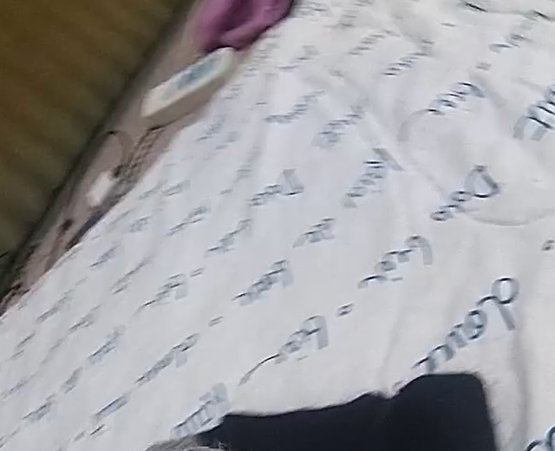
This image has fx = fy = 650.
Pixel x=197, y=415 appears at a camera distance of 31.8 centimetres.
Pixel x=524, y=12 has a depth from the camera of 32.5 centimetres.
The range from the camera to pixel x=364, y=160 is 36.0 centimetres.
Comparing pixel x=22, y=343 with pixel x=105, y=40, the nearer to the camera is pixel x=22, y=343.
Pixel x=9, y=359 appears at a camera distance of 59.1 centimetres.
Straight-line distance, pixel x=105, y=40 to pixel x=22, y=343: 86.4 centimetres.
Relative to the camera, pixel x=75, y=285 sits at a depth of 57.4 centimetres.
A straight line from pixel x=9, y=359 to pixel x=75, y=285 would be 11.0 centimetres long.
